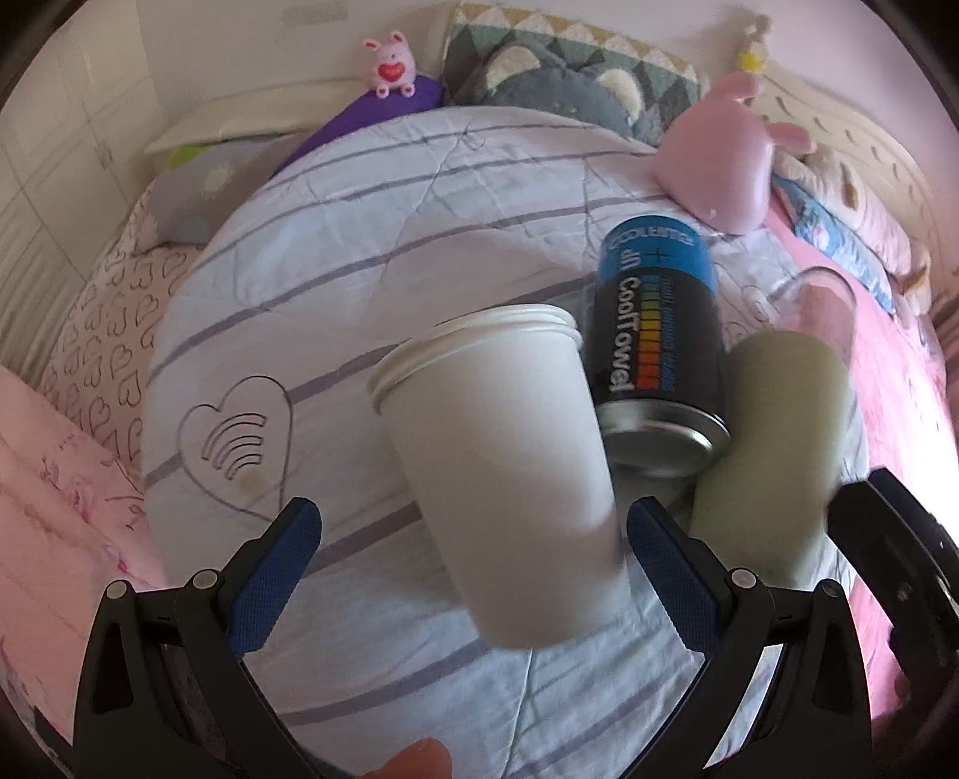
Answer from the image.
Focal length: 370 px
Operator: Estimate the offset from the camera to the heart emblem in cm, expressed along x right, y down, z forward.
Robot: (-10.2, 2.3, 13.7)
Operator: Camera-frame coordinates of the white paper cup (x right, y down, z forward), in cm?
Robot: (1.0, 2.1, 9.0)
